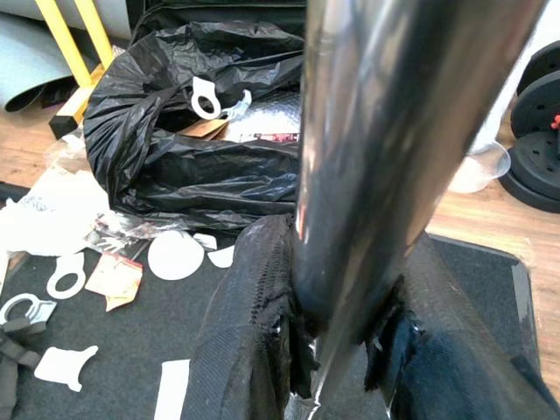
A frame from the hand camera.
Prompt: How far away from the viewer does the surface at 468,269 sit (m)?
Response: 0.681

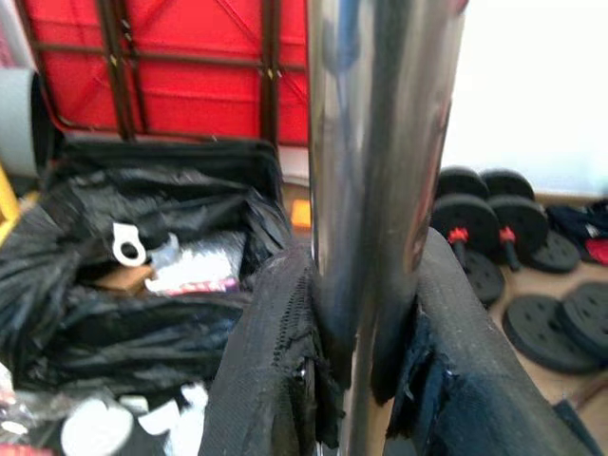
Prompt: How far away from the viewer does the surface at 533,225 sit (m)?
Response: 1.028

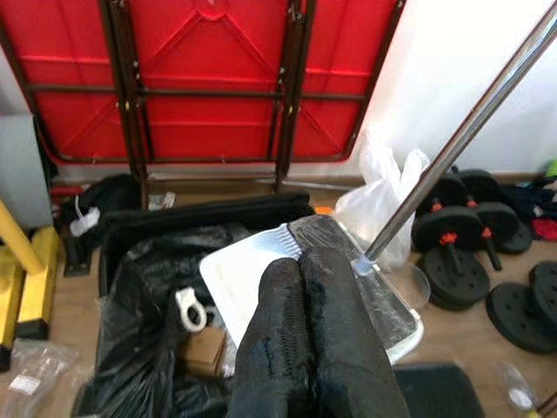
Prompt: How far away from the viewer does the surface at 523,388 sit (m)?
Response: 0.932

